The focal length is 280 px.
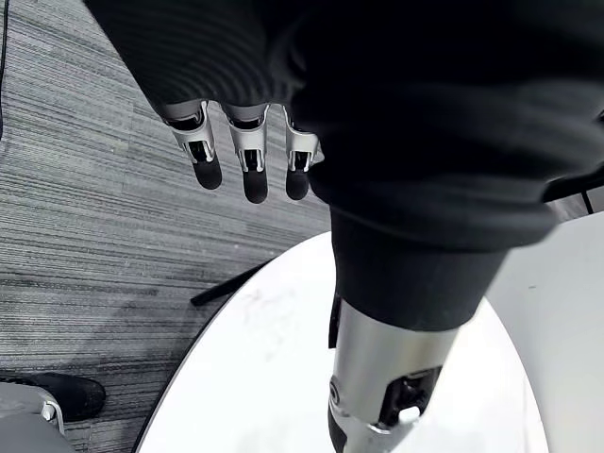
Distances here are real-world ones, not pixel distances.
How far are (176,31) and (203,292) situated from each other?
60.0 centimetres

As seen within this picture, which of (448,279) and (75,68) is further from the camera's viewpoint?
(75,68)

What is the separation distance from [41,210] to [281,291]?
1.676ft

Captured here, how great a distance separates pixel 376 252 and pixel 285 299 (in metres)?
0.20

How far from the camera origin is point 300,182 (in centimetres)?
19.2

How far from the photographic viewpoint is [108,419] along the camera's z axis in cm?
48.0

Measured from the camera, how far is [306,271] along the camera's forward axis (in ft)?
0.92

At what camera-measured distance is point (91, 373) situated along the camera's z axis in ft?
1.59

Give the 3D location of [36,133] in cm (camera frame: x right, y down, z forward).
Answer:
(-49.8, -18.6, 51.3)

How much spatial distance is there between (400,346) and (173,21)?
93 millimetres

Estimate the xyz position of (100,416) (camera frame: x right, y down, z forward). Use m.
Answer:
(-0.352, 0.304, 0.476)

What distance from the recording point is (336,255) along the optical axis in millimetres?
81

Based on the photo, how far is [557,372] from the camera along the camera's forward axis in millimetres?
578

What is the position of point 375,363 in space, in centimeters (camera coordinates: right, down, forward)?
(1.8, 3.5, 7.8)

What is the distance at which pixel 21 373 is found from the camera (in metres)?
0.44

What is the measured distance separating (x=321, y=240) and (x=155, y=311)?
1.381 feet

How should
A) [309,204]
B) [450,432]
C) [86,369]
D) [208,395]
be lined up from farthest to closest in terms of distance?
1. [309,204]
2. [86,369]
3. [450,432]
4. [208,395]

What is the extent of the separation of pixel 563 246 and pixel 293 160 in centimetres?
71.1

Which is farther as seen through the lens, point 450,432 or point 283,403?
point 450,432

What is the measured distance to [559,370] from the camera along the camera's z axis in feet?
1.90

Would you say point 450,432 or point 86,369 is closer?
point 450,432

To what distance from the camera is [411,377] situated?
0.08 m

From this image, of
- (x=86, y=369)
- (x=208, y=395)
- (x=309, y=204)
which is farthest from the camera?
(x=309, y=204)
